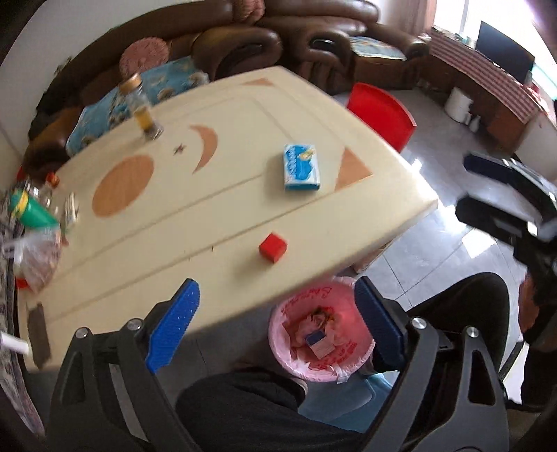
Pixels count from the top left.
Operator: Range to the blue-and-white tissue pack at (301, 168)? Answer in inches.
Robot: It's 14.9 inches away.
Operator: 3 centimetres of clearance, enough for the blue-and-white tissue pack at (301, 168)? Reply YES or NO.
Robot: NO.
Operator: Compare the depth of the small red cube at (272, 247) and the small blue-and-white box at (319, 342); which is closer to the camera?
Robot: The small red cube, by the look of it.
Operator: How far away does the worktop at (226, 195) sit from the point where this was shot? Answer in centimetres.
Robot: The worktop at (226, 195) sits about 38.3 centimetres away.
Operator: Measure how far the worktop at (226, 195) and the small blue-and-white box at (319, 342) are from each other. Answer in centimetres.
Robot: That's roughly 49.0 centimetres.
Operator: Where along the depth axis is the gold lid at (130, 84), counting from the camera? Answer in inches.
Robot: 13.2 inches from the camera.
